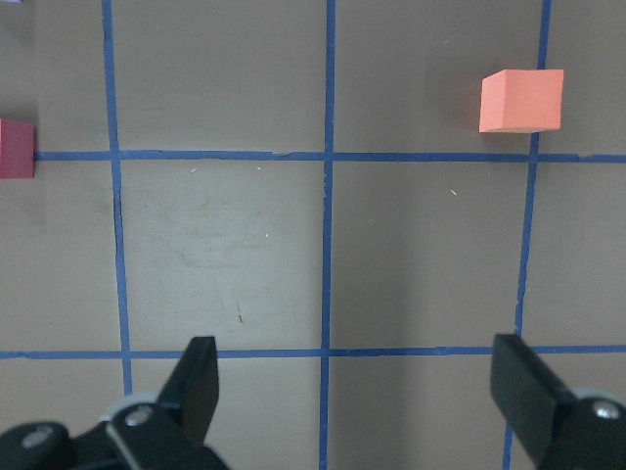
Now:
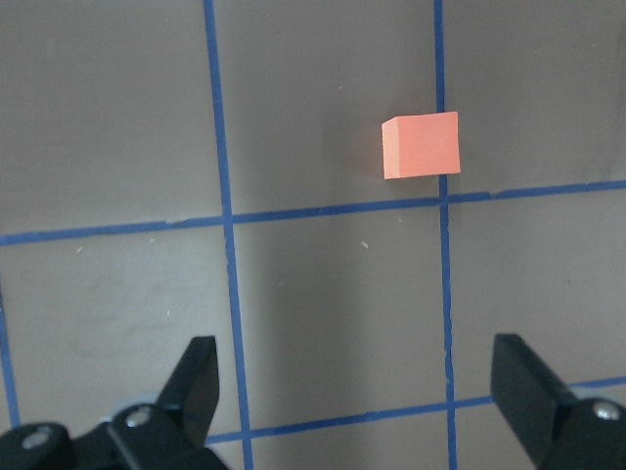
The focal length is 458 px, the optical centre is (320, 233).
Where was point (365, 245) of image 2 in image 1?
[453, 193]
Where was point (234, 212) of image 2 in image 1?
[335, 150]
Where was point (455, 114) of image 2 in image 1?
[561, 71]
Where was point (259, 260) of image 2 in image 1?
[353, 197]
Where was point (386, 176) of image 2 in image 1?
[482, 129]
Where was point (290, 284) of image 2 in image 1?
[379, 222]
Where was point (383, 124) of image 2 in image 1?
[485, 79]
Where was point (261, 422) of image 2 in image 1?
[339, 343]
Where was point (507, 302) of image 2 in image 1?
[580, 262]
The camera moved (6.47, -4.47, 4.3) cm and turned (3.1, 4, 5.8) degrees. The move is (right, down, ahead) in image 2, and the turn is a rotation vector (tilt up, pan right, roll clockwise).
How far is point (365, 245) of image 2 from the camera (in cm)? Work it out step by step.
In image 1: (453, 193)
Lens distortion: small
With the camera's turn undone = (453, 193) rotated by (-3.1, -4, -5.8) degrees = (415, 207)
Shift in x = 415 - 365 = 50 px
Pixels from centre = 415 - 320 = 95 px
Depth = (focal length * move right - pixels from centre * move ahead) / shift = (458 * 6.47 - 95 * 4.3) / 50 = (2963.26 - 408.5) / 50 = 2554.76 / 50 = 51.1 cm
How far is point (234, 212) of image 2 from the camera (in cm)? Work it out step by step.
In image 1: (335, 150)
Lens distortion: small
With the camera's turn undone = (335, 150) rotated by (-3.1, -4, -5.8) degrees = (296, 176)
Shift in x = 296 - 234 = 62 px
Pixels from centre = 296 - 320 = -24 px
Depth = (focal length * move right - pixels from centre * move ahead) / shift = (458 * 6.47 - (-24) * 4.3) / 62 = (2963.26 - (-103.2)) / 62 = 3066.46 / 62 = 49.5 cm
